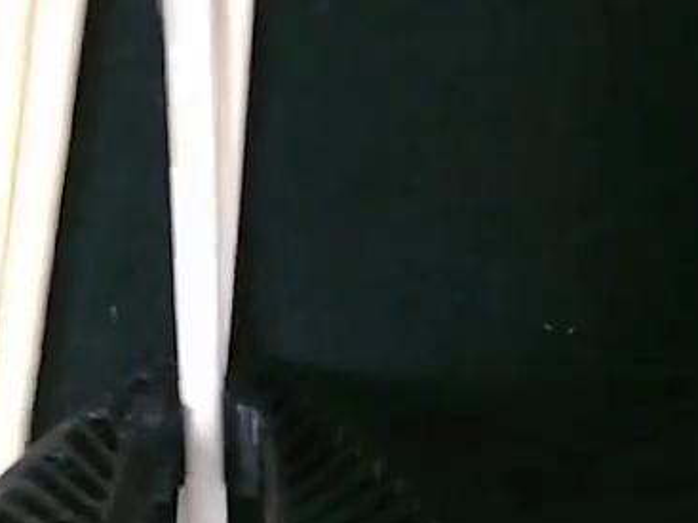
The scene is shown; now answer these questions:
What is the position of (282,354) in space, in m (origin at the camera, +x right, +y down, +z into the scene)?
(-0.009, 0.013, 0.119)

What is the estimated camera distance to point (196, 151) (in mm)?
105

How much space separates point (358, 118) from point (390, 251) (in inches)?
0.73

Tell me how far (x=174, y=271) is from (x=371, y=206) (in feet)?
0.090

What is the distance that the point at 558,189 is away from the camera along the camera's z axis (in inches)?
4.63

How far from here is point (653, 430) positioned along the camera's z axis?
0.431ft

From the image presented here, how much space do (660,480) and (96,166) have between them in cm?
9.4

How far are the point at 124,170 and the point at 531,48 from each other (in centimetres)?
5.3

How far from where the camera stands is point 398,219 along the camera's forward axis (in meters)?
0.116

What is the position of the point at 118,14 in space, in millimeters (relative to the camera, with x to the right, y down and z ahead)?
(-28, -30, 102)

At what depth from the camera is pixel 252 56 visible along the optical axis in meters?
0.106

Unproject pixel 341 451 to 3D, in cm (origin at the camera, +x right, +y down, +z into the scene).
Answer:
(-0.1, 2.3, 10.5)

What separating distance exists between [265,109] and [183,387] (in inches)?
1.51

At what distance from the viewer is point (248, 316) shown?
0.116 metres

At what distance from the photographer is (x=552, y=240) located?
120 mm

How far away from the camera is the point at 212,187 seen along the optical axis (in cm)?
10.7

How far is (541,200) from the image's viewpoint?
4.64 inches

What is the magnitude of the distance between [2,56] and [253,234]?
3.8cm
